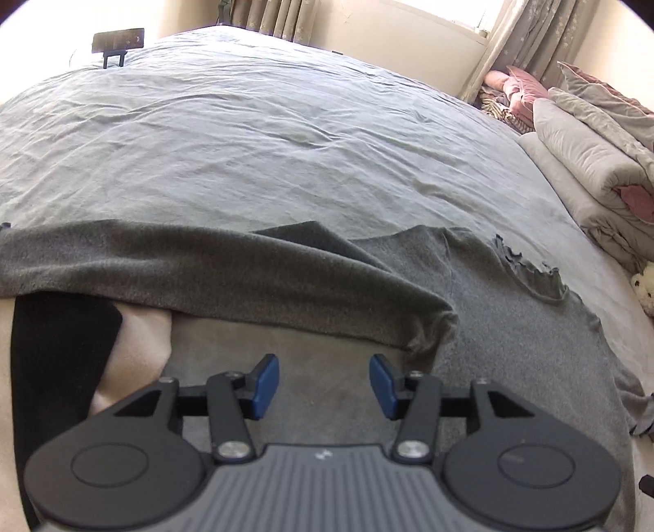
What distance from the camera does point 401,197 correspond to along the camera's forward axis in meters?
0.340

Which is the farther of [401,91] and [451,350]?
[401,91]

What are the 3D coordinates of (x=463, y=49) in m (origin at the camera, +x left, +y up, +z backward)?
(-1.036, 1.757, -1.552)

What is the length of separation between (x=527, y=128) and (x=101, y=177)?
1.979 metres

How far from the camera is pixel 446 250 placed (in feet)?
0.940

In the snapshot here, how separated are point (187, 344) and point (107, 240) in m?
0.086

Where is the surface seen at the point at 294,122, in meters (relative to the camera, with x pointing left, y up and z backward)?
(0.042, 0.245, -0.405)

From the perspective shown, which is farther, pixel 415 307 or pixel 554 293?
pixel 554 293

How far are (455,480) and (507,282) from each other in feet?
0.983

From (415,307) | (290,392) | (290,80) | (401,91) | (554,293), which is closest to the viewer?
(290,392)

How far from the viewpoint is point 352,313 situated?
0.662 ft

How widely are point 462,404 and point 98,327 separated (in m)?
0.175

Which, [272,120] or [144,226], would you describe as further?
[272,120]

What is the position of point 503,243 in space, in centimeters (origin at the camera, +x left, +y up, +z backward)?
(-21.7, 5.4, -31.9)

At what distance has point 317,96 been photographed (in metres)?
0.531

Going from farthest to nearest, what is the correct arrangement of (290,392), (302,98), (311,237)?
(302,98) → (311,237) → (290,392)

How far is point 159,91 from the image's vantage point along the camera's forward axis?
1.346ft

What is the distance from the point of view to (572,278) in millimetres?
361

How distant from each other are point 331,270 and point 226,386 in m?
0.115

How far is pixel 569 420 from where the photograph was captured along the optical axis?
193mm

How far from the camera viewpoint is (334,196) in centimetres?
30.0

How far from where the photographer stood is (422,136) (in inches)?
20.52

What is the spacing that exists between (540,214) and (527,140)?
2.056ft
